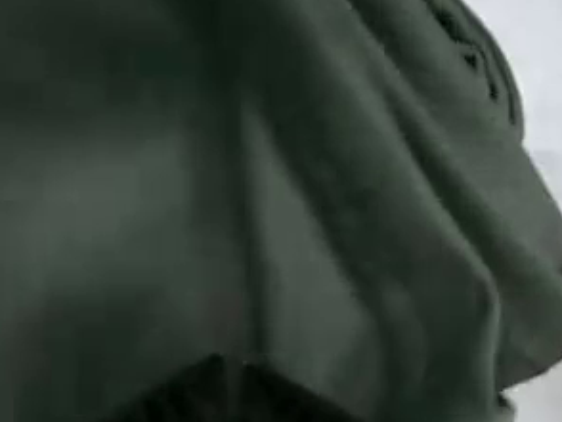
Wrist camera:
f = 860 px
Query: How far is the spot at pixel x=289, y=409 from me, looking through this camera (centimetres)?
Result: 11.7 centimetres.
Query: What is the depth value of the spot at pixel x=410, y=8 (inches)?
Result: 5.6 inches.
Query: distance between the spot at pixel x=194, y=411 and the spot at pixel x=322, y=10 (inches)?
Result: 2.5 inches.
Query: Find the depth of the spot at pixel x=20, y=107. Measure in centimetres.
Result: 15.0 centimetres.
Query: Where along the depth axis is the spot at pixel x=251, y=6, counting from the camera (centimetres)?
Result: 13.7 centimetres.
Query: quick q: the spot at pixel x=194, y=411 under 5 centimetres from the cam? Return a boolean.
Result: False
